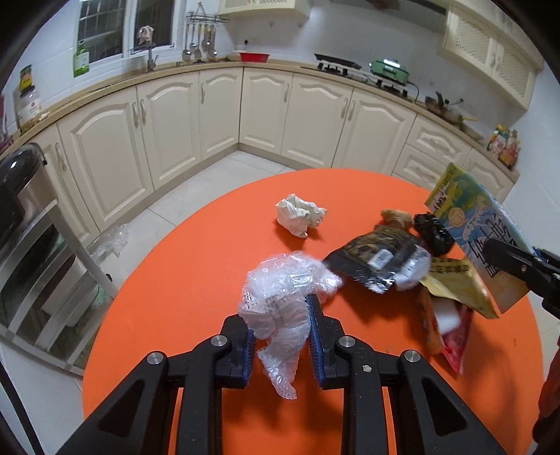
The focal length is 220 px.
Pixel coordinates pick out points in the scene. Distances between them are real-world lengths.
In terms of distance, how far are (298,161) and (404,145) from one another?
0.746 m

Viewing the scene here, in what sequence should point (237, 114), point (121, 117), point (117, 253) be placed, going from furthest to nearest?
point (237, 114) > point (117, 253) > point (121, 117)

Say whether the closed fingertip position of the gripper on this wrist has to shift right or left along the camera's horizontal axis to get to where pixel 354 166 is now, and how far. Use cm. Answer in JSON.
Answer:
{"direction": "right", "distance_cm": 47.8}

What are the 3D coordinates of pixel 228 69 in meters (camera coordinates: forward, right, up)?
(1.140, -0.358, 1.188)

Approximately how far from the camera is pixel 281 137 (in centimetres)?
143.2

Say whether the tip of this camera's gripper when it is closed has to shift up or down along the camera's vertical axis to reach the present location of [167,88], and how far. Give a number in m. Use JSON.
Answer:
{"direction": "up", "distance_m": 0.878}

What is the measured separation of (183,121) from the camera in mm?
1116

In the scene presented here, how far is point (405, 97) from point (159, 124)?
1.468 m

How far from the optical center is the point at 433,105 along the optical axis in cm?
93.7

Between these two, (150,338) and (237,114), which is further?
(237,114)

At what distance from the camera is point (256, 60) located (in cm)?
121.6

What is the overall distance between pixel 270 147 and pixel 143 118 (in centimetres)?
93.2

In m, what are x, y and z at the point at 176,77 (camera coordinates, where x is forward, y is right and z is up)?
(0.866, -0.573, 0.918)

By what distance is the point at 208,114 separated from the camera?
1.261 m

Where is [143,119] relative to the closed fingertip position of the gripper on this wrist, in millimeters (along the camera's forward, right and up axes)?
(725, -711, 681)

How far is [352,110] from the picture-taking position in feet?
3.573

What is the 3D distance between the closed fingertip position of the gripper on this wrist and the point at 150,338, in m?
0.128

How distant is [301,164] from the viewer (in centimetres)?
151.4

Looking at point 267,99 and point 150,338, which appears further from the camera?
point 267,99

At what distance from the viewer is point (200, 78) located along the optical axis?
1012 millimetres

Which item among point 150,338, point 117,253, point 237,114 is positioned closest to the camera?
point 150,338

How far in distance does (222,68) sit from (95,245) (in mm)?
1340

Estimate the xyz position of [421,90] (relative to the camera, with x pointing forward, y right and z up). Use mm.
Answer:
(984, 937, 1018)

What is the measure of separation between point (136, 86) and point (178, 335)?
116.3cm

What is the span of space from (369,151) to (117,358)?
1443mm

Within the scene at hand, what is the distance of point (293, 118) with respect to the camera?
1.292 metres

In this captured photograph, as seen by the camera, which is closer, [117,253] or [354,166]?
[117,253]
